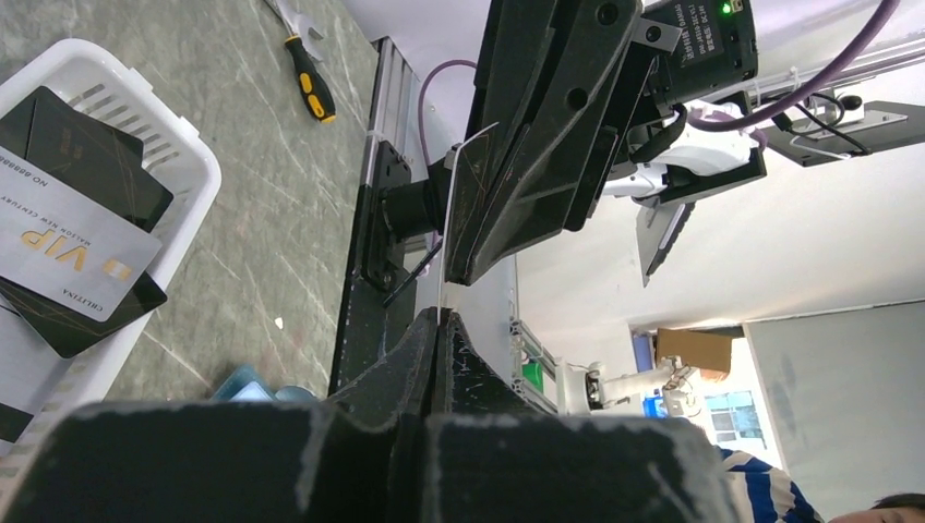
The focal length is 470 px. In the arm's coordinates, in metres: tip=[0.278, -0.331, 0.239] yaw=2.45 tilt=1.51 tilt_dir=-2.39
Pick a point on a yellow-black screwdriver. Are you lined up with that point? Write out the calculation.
Yellow-black screwdriver: at (316, 93)
Where the gripper would land, going straight down: (100, 389)
Offset right in the image ≈ 0.095 m
Offset up in the image ≈ 0.329 m
Image right, in the arm's axes = (cos(yaw), sin(yaw)) = (cos(2.45), sin(2.45)) = (-0.770, 0.638)
Image up, in the arm's axes = (-sin(yaw), cos(yaw)) = (-0.638, -0.770)
Move = offset right × image right + offset up × image up = 0.095 × (-0.770, 0.638) + 0.329 × (-0.638, -0.770) = (-0.283, -0.193) m
New position = tip + move = (0.278, -0.331) + (-0.283, -0.193) = (-0.005, -0.524) m
Length of the move = √((-0.283)² + (-0.193)²) = 0.343 m
Lined up (within 0.02 m)? 0.343 ≥ 0.02, so no
